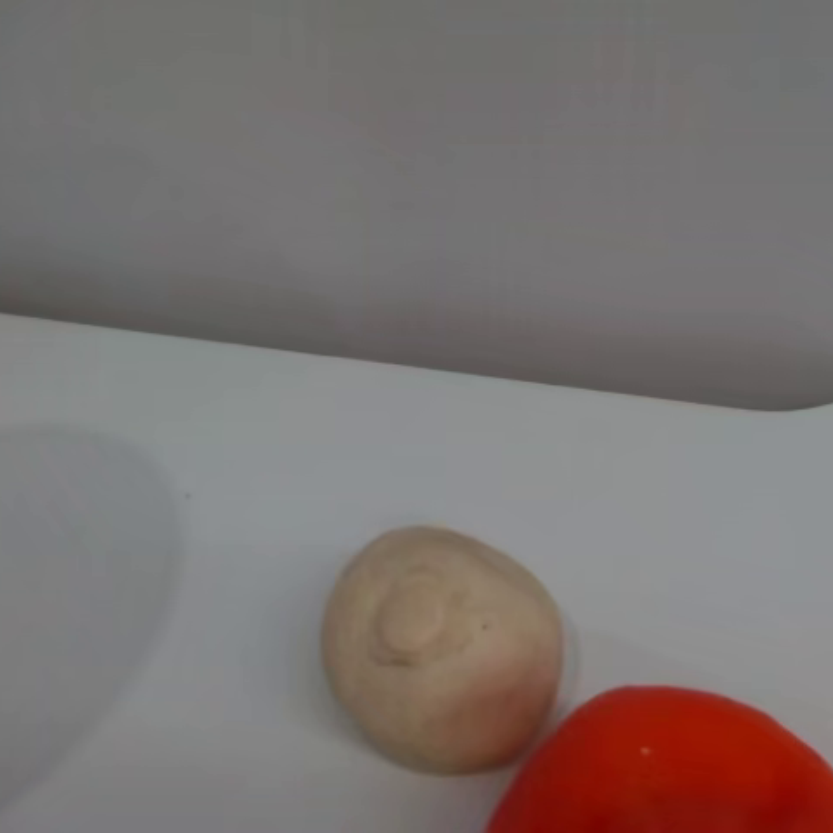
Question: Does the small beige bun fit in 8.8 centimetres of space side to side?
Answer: yes

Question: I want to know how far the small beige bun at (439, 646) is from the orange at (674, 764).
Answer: About 5.9 centimetres apart.

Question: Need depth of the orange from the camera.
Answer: Somewhere near 22.1 centimetres.

